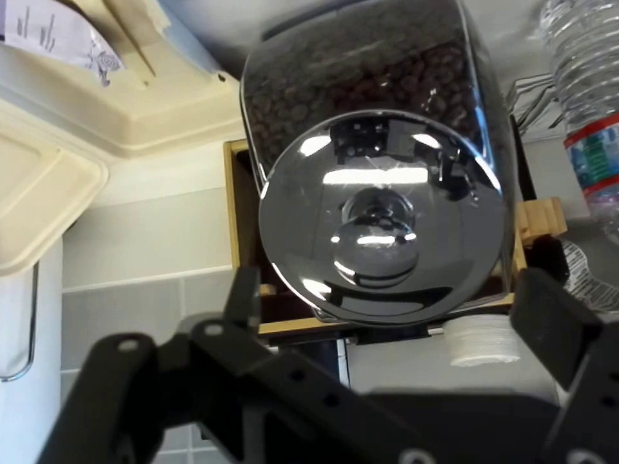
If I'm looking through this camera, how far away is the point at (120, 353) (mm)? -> 102
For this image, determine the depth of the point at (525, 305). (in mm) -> 155
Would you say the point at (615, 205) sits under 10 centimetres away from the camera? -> no
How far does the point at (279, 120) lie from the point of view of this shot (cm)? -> 27.4
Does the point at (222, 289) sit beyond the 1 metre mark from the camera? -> no
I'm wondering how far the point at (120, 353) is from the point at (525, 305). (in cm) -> 12.3
